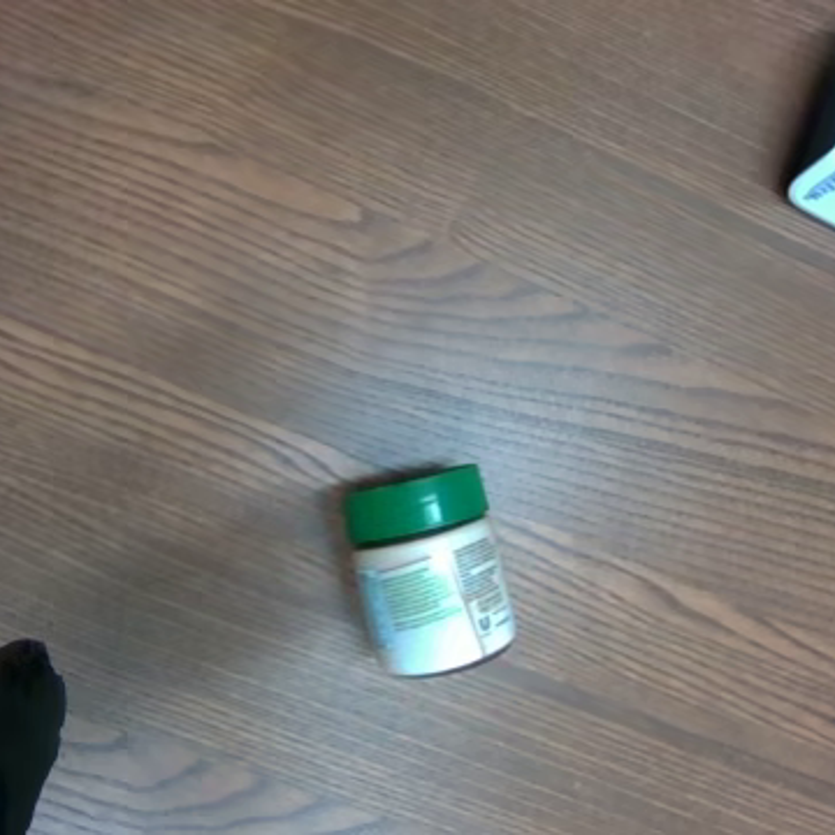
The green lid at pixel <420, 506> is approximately 2.4 centimetres in width.
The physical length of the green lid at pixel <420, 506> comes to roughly 6.3 centimetres.
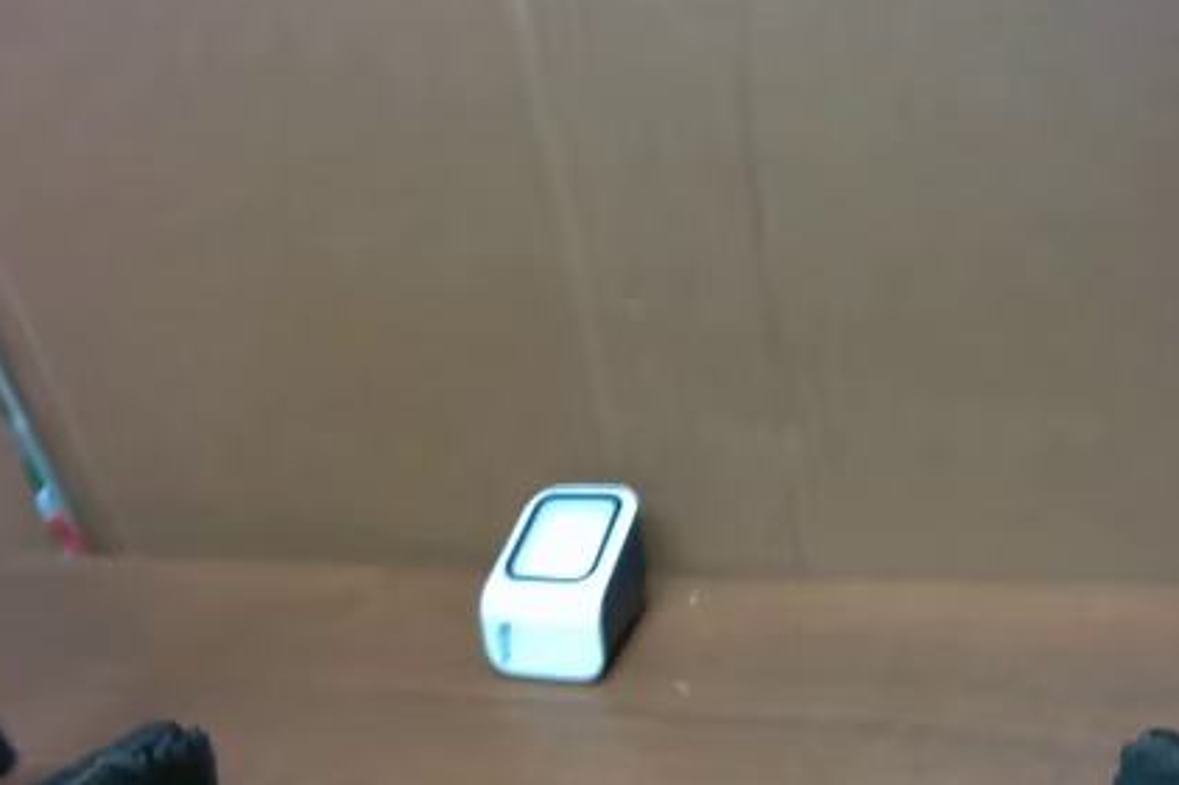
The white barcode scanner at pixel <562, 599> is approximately 11.0 centimetres in width.
